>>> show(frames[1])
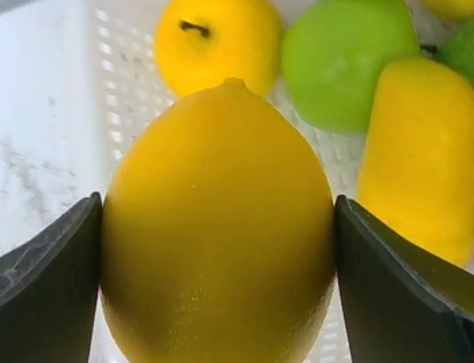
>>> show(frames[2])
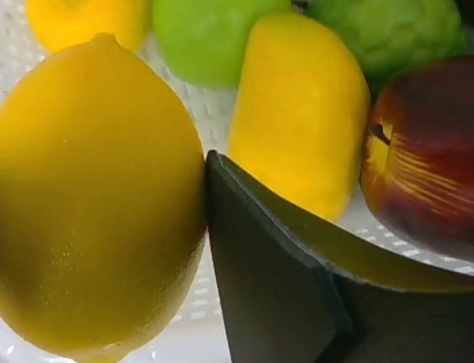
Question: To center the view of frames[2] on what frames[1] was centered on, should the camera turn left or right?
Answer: Left

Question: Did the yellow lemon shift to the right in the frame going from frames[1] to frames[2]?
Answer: No

